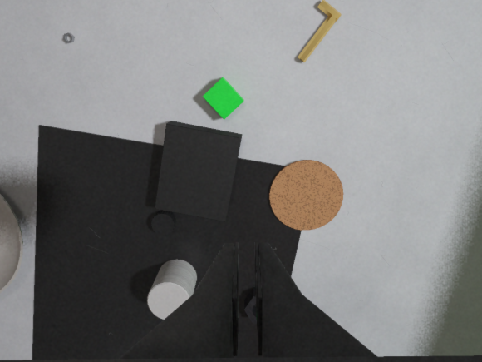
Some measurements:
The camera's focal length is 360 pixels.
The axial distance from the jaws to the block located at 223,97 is 28 cm.
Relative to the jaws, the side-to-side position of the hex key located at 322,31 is 8 cm to the right.
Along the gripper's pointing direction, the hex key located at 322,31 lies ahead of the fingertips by 29 cm.
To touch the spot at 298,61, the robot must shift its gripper 6 cm to the right, 8 cm up and 30 cm forward.
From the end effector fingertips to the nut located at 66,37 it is 38 cm.
